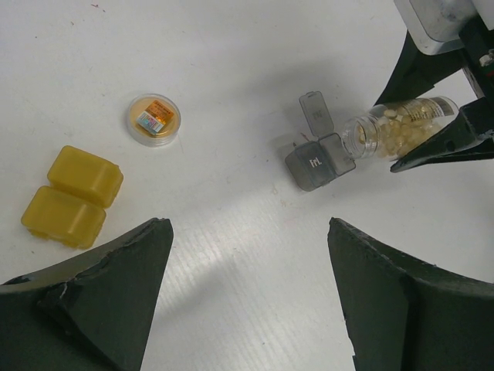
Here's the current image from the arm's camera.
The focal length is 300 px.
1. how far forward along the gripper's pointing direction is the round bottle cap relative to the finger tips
The axial distance from the jaws to the round bottle cap is 10 cm.
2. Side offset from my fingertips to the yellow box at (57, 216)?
Measured sideways from the fingers, the position of the yellow box at (57, 216) is 11 cm left.
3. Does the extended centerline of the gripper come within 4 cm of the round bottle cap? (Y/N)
N.
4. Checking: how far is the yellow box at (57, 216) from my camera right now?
From where the picture was taken, the yellow box at (57, 216) is about 18 cm away.
